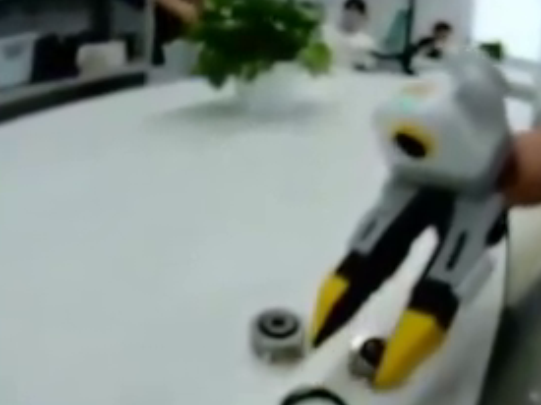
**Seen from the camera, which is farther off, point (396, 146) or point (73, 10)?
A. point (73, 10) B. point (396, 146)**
A.

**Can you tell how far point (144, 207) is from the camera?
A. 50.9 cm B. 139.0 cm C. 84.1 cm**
A.

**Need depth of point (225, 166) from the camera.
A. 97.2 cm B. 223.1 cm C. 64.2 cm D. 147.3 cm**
C.

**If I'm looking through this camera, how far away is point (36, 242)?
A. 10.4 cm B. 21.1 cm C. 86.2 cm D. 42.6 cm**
D.

